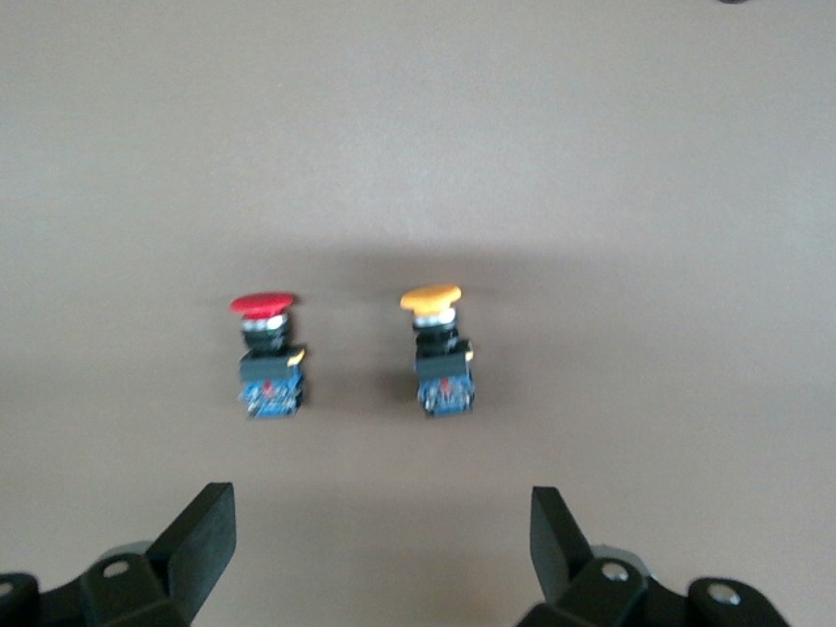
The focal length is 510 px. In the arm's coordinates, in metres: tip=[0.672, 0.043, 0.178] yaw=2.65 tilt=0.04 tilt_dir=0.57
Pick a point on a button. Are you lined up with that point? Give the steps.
Button: pixel (268, 355)
Going straight down, the gripper lands at: (407, 362)
Gap right in the image ~ -0.090 m
Gap up in the image ~ 0.010 m
Image right, in the arm's axes = (cos(yaw), sin(yaw)) = (cos(2.65), sin(2.65)) = (-0.882, 0.472)
Image up, in the arm's axes = (-sin(yaw), cos(yaw)) = (-0.472, -0.882)
Move = gap right * image right + gap up * image up = -0.090 * (-0.882, 0.472) + 0.010 * (-0.472, -0.882) = (0.075, -0.051) m
Goal = tip + move = (0.672, 0.043) + (0.075, -0.051) = (0.747, -0.008) m
Distance to move = sqrt(0.075**2 + (-0.051)**2) = 0.091 m
Lined up (within 0.02 m)? 0.091 >= 0.02, so no
